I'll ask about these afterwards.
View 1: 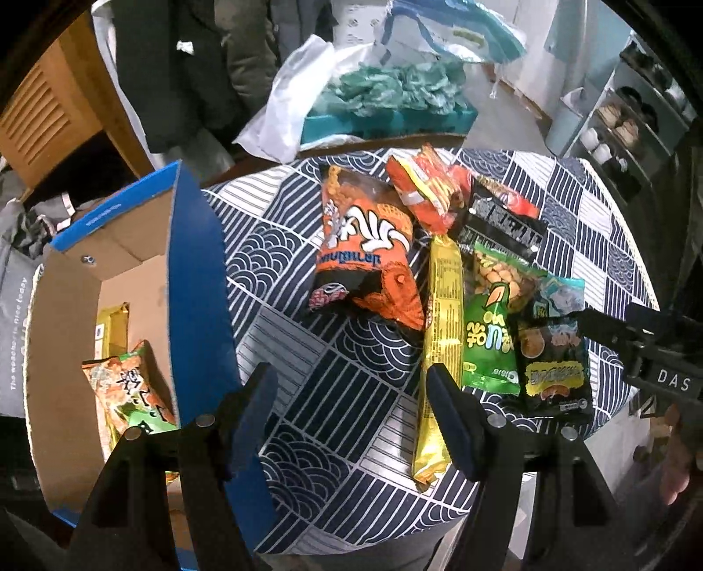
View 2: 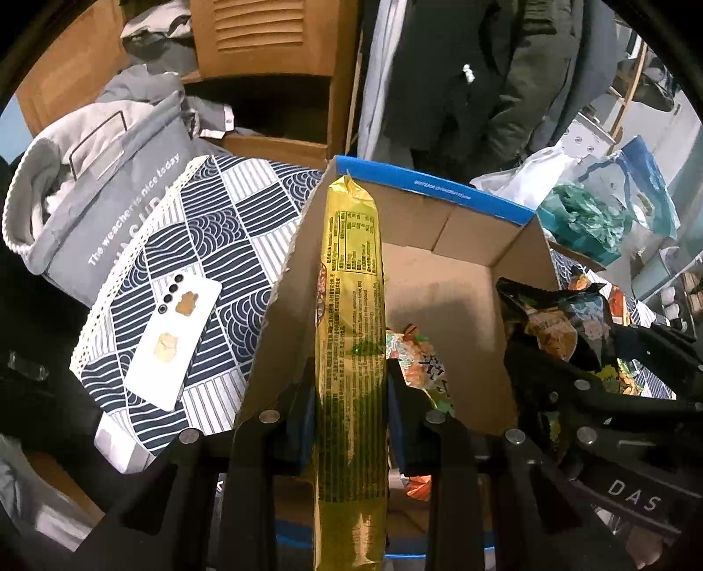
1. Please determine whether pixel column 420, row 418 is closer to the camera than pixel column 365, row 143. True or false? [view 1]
true
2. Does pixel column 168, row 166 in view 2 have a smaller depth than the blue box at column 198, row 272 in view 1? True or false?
false
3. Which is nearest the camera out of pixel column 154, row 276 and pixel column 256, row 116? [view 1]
pixel column 154, row 276
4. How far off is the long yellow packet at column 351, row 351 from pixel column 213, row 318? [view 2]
22.2cm
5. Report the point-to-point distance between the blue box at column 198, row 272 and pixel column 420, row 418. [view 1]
20.0cm
